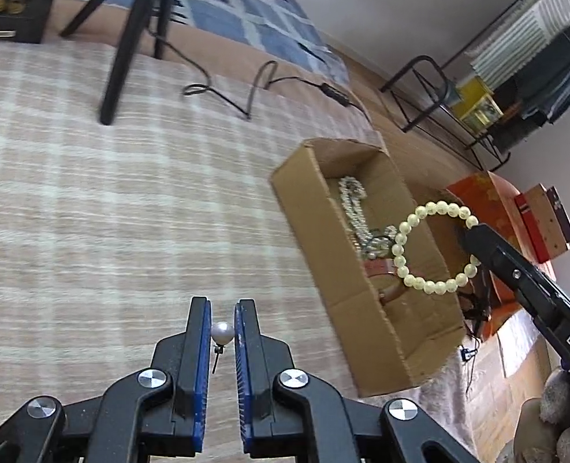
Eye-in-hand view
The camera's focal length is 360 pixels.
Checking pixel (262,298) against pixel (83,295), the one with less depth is pixel (83,295).
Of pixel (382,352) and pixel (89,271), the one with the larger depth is pixel (382,352).
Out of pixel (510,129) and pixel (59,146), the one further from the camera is pixel (510,129).
